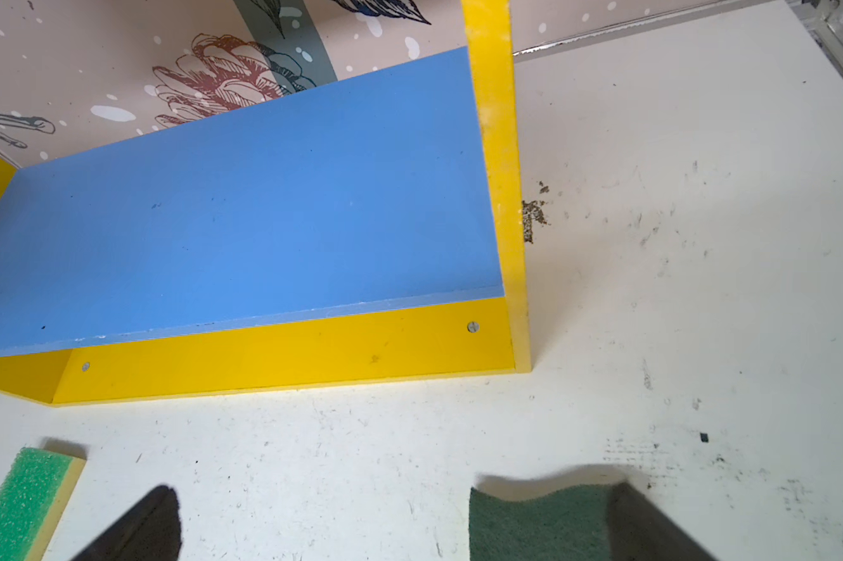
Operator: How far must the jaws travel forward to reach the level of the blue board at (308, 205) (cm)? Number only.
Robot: 22.3
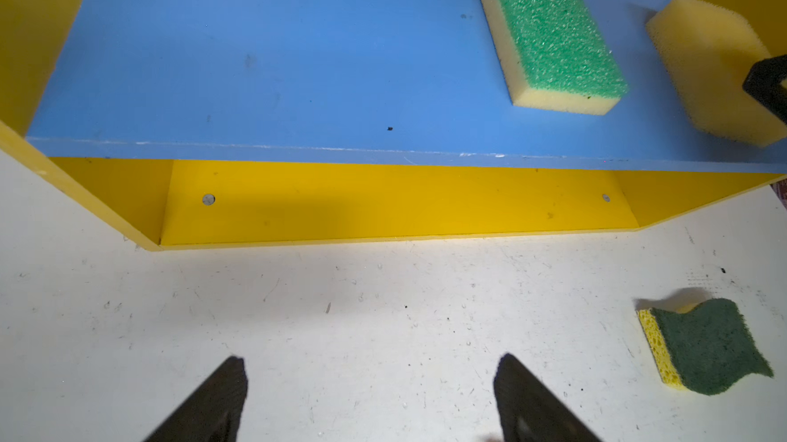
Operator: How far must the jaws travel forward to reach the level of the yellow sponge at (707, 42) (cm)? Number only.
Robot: 17.7
